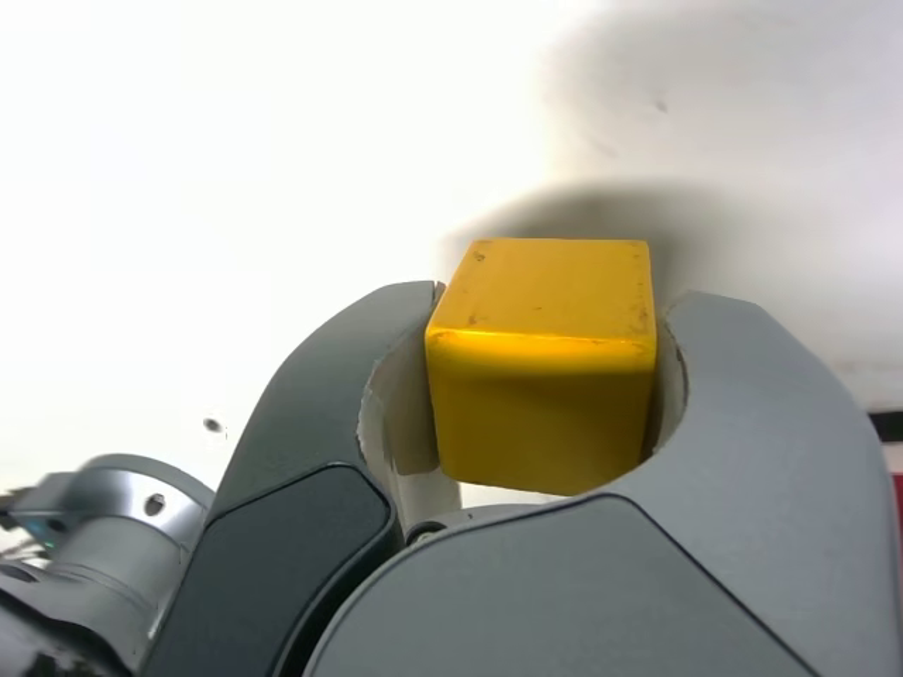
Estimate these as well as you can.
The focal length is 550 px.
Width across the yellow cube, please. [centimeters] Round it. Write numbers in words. Four centimetres.
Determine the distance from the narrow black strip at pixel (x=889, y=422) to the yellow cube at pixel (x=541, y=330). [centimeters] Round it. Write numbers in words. Twenty centimetres.
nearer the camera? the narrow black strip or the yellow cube The yellow cube.
